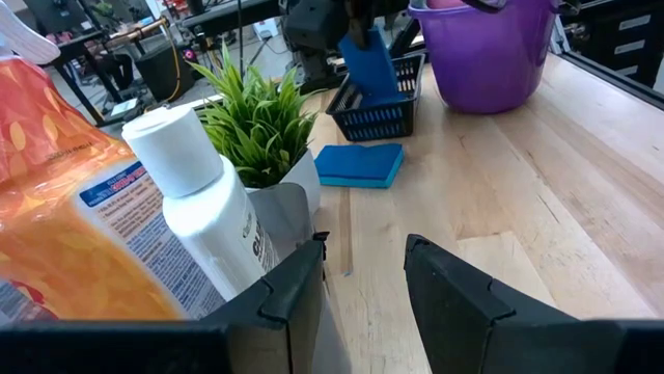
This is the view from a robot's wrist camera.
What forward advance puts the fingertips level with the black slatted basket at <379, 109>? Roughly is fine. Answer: 0.31 m more.
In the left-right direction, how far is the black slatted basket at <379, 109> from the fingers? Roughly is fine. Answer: Looks like 0.04 m to the right.
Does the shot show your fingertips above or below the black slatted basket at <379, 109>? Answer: In the shot, the fingertips are below the black slatted basket at <379, 109>.
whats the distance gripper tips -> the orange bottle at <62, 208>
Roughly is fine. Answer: I estimate 0.13 m.
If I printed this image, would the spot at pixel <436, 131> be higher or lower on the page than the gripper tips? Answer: In the image, the spot at pixel <436, 131> appears higher than the gripper tips.
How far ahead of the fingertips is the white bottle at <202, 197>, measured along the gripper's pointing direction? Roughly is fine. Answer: The white bottle at <202, 197> is 0.02 m ahead.
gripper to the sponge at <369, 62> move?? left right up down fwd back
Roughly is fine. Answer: 0.03 m to the right, 0.06 m up and 0.38 m forward.
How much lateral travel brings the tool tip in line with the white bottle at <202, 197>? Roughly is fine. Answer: I'd say 0.06 m to the left.
